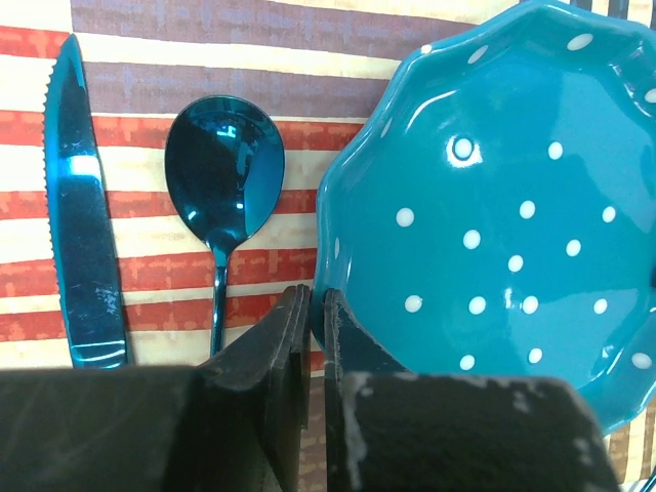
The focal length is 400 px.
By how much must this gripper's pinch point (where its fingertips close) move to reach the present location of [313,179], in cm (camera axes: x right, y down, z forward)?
(-0.3, -4.3, 0.7)

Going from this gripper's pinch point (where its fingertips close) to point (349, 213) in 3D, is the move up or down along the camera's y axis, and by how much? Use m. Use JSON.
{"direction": "up", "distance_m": 0.030}

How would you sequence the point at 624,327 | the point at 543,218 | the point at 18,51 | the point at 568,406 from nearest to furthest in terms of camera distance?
the point at 568,406, the point at 18,51, the point at 543,218, the point at 624,327

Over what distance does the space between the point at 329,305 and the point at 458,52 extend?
0.339ft

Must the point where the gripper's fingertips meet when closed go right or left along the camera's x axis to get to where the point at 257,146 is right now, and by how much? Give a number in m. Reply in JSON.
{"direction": "left", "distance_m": 0.020}

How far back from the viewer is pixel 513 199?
0.570ft

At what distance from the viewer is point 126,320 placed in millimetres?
149

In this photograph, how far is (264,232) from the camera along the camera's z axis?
0.511 ft

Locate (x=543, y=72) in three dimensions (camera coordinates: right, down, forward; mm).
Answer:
(88, -74, 166)

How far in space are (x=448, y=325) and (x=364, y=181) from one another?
75mm

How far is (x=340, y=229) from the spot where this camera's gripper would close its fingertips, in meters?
0.026

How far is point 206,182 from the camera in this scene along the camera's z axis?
0.131 metres

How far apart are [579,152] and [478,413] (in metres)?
0.186

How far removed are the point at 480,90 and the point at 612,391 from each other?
0.548 ft

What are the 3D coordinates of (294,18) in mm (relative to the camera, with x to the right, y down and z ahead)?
(-14, -84, 144)

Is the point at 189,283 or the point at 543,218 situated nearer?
the point at 189,283

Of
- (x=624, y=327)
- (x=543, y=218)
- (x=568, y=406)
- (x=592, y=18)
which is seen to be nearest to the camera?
(x=568, y=406)

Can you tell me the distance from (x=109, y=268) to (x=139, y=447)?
5.12 inches

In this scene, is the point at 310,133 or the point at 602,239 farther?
the point at 602,239

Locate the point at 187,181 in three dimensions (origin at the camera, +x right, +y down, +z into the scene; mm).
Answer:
(-47, -22, 130)

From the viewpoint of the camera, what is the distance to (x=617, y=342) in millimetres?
206

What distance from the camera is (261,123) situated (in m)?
0.127

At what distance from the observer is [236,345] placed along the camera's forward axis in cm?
9.0

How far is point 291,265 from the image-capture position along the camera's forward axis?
161mm

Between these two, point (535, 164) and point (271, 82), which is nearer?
point (271, 82)

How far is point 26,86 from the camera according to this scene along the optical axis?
127 mm

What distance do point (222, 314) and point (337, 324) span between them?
68 millimetres
